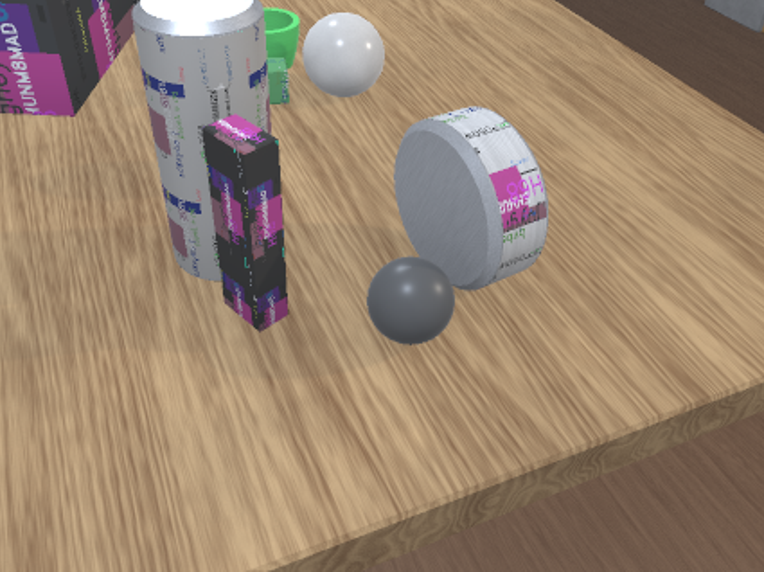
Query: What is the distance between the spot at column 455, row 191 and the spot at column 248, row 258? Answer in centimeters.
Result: 10 cm
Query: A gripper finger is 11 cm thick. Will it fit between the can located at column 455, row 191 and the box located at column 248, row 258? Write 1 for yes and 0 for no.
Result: 0
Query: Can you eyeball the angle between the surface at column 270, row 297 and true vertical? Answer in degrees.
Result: 0°
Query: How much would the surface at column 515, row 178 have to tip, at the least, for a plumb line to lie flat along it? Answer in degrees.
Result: 45°
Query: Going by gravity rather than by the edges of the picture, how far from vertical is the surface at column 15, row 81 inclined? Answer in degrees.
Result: 0°
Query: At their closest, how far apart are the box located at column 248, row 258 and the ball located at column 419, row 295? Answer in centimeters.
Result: 4 cm
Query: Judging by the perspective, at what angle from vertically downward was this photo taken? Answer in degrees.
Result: 48°
